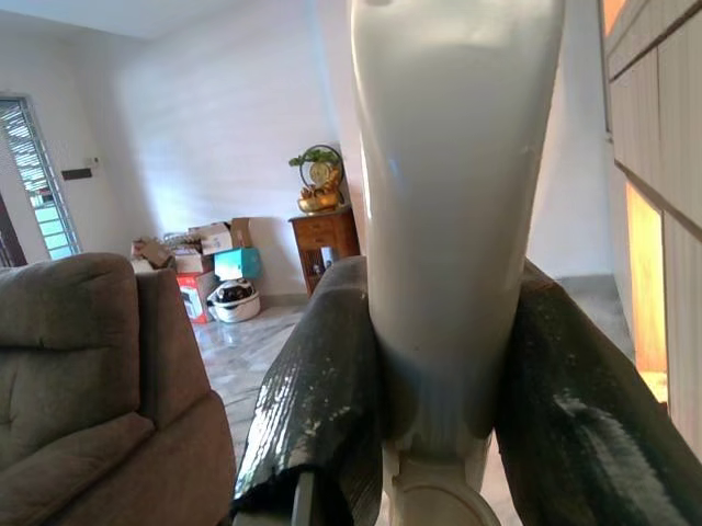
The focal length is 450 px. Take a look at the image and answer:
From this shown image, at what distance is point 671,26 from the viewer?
0.958 metres

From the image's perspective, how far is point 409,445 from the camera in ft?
0.239

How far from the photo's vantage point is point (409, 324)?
6.2 centimetres

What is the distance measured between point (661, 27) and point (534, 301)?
127.6cm

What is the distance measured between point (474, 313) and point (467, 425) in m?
0.021

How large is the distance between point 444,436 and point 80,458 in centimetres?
113.1

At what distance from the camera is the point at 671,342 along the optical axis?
1040 millimetres

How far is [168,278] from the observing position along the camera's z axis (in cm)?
118.8

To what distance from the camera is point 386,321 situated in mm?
64

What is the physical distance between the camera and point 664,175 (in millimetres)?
1040

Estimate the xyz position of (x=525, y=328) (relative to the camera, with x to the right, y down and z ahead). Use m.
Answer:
(0.025, 0.010, 0.063)

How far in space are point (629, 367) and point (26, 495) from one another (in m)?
1.158

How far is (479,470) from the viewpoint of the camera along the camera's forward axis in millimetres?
77

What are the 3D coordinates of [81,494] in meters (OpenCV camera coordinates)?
(-0.567, 0.497, 0.931)

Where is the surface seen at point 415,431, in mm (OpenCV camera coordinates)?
(10, 28, 71)

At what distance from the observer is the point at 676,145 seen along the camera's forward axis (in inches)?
37.29
